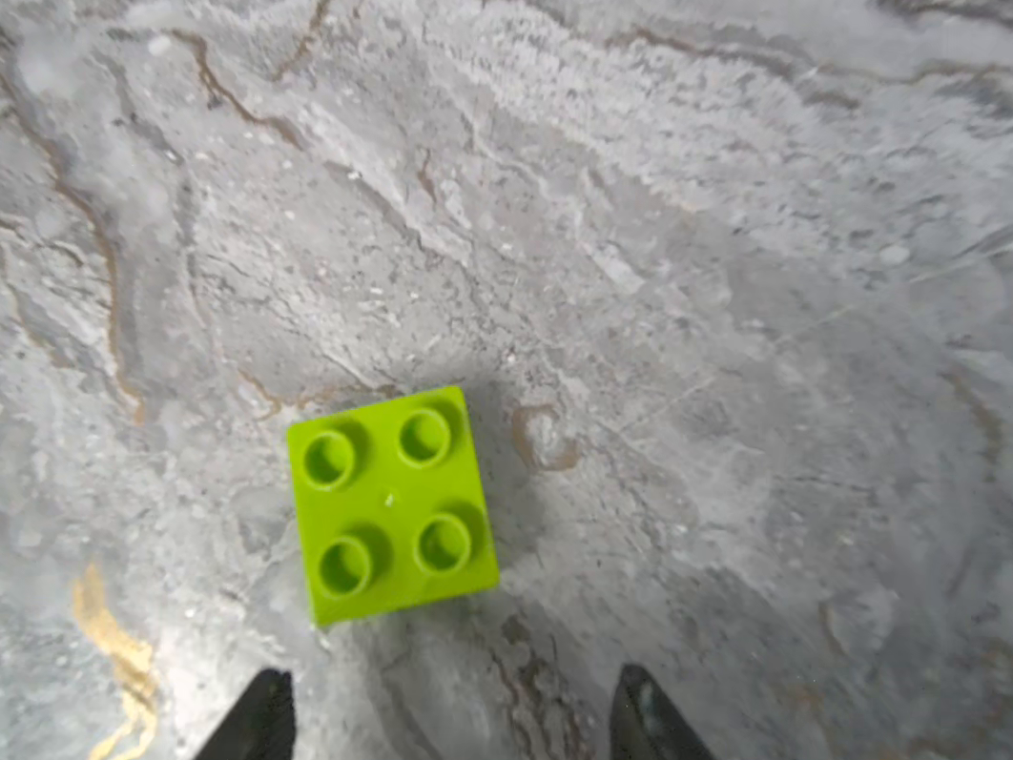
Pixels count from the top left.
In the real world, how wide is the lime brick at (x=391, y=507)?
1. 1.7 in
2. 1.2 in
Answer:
2.
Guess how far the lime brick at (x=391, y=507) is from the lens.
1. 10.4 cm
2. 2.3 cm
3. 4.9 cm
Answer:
1.
